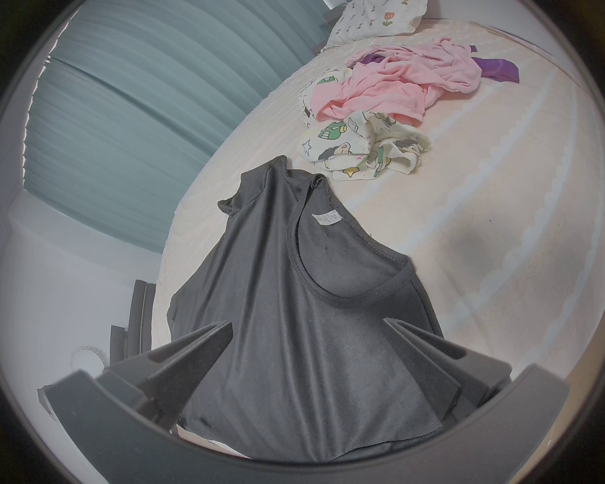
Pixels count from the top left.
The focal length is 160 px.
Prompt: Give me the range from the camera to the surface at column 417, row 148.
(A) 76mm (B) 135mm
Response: (B)

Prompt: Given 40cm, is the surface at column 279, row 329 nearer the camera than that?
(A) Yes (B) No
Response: (A)

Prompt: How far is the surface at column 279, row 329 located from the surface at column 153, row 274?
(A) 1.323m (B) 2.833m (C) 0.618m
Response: (B)

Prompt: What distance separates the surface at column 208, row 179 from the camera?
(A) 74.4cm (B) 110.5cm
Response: (A)

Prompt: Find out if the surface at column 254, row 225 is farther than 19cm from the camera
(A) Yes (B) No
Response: (A)

